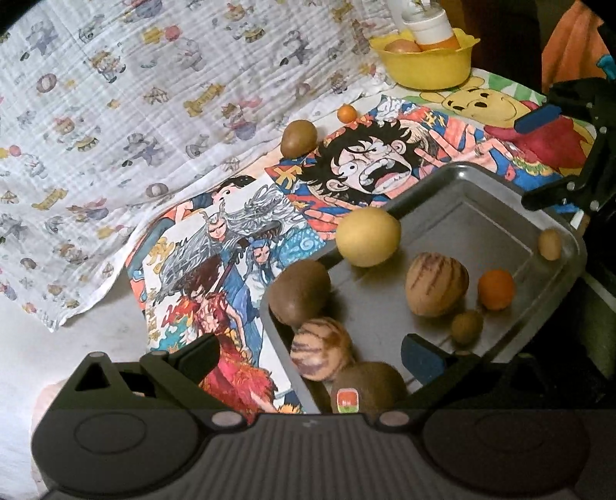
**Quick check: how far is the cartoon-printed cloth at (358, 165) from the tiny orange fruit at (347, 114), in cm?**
Roughly 13.7 centimeters in a straight line.

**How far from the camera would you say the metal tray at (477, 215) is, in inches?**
Looks like 10.5 inches.

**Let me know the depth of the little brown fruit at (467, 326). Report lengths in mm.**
The camera is 189 millimeters from the little brown fruit at (467, 326).

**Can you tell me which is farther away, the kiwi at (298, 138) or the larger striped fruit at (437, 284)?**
The kiwi is further.

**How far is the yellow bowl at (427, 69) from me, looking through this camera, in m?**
I'd estimate 0.377 meters.

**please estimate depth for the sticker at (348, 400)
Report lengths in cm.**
It's roughly 17.5 centimeters from the lens.

